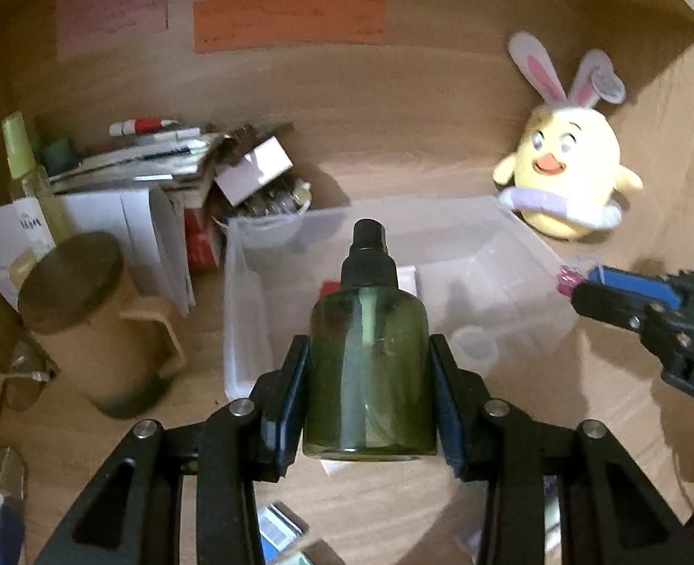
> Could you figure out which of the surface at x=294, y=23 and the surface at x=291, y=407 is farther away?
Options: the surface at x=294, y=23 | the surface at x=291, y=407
the surface at x=294, y=23
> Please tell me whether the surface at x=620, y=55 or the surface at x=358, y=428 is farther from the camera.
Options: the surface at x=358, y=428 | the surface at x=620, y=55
the surface at x=620, y=55
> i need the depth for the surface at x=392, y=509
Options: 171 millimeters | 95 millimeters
171 millimeters
